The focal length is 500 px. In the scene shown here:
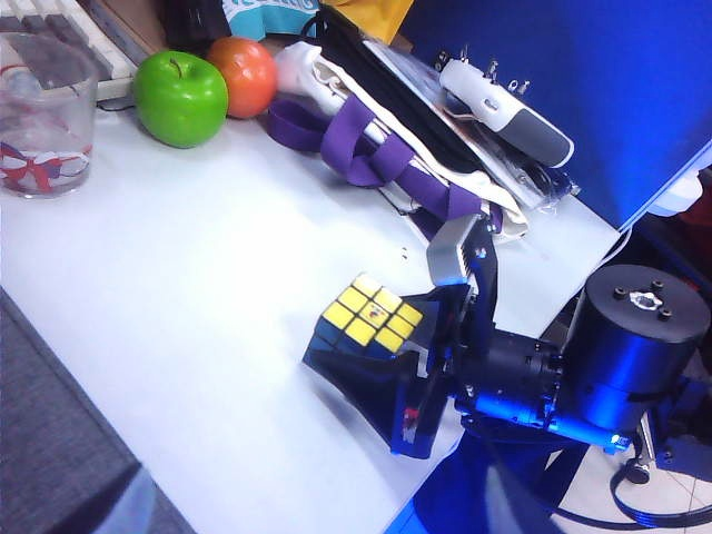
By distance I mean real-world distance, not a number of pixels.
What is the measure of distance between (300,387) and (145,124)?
0.904 ft

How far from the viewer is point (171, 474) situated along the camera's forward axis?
29.2cm

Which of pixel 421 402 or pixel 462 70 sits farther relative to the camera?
pixel 462 70

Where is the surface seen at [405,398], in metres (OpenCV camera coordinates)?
(0.024, 0.077, 0.297)

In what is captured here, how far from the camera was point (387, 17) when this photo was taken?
2.189ft

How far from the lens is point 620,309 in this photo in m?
0.260

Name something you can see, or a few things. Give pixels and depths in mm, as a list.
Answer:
- orange fruit (246, 71): 491 mm
- purple-strapped bag (378, 145): 508 mm
- green apple (181, 97): 429 mm

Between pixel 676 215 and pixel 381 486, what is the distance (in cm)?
98.0

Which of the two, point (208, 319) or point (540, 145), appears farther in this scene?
point (540, 145)

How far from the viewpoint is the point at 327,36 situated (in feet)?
1.924

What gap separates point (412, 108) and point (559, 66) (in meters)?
0.254

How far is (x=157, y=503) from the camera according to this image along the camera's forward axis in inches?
10.34

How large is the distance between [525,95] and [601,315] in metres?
0.547

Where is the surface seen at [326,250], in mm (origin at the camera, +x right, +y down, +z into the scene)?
(-36, -16, 462)

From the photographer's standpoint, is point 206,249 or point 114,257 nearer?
point 114,257

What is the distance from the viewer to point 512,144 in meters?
0.598

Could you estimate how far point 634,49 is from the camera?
62.4cm

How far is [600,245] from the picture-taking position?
67.4cm
